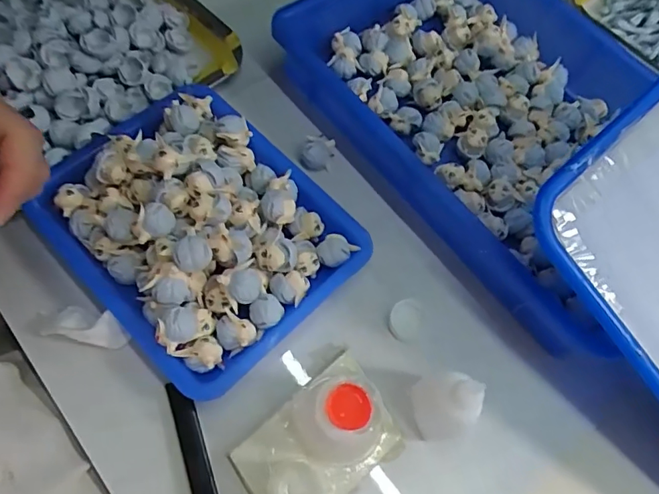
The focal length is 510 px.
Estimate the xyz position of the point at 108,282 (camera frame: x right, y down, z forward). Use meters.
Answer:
(-0.158, 0.025, 0.362)

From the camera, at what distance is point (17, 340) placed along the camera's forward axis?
34.9 centimetres

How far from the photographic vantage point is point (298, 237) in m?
0.383

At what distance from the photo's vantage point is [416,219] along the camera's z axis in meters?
0.417

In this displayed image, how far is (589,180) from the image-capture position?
12.43 inches

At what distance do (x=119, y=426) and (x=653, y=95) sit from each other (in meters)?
0.409

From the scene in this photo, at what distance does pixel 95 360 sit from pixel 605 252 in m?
0.346

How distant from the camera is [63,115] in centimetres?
39.0

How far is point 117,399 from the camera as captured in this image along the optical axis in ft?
1.121

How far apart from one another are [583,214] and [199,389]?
265 mm

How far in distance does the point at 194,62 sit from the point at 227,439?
31.4cm

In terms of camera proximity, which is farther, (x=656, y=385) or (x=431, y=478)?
(x=431, y=478)

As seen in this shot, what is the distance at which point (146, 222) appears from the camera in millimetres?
337

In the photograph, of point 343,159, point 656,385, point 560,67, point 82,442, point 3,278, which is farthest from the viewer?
point 560,67

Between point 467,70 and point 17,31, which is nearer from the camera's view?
point 17,31

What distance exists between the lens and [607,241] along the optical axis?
0.322 meters

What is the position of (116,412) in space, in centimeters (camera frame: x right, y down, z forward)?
(-14.3, 11.1, 33.9)

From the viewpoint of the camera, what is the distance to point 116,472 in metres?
0.327

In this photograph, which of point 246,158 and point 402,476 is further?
point 246,158

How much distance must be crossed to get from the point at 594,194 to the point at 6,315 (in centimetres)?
40.3

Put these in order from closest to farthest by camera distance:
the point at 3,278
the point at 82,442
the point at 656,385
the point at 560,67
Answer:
the point at 656,385, the point at 82,442, the point at 3,278, the point at 560,67

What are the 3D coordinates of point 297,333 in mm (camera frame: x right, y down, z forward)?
(-23, 62, 360)

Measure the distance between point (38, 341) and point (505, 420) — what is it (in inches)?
13.08
